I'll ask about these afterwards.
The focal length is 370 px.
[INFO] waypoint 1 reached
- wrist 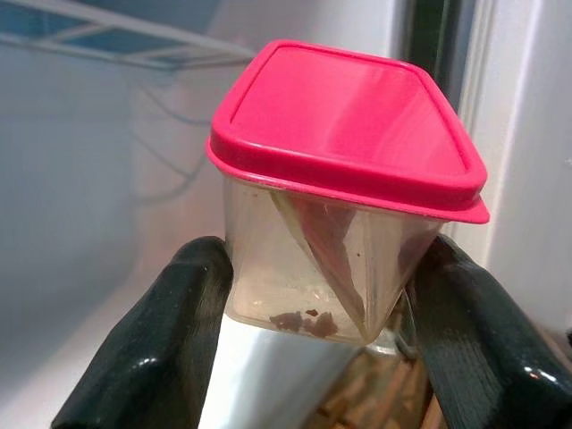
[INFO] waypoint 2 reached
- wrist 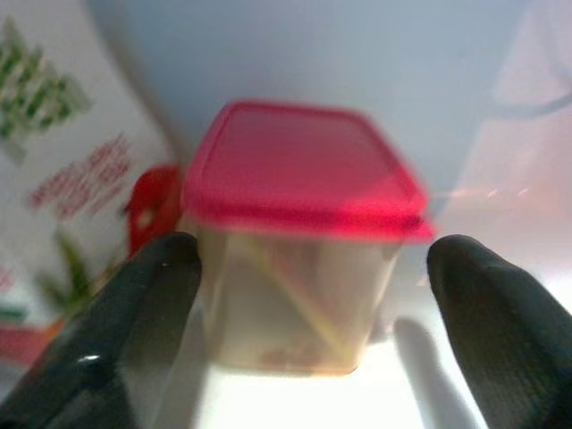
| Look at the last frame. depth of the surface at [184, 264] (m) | 0.089 |
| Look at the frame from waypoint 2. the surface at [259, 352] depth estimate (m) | 0.122 |
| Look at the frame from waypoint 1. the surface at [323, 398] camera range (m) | 0.249 |
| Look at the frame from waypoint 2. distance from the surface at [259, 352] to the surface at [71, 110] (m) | 0.093 |
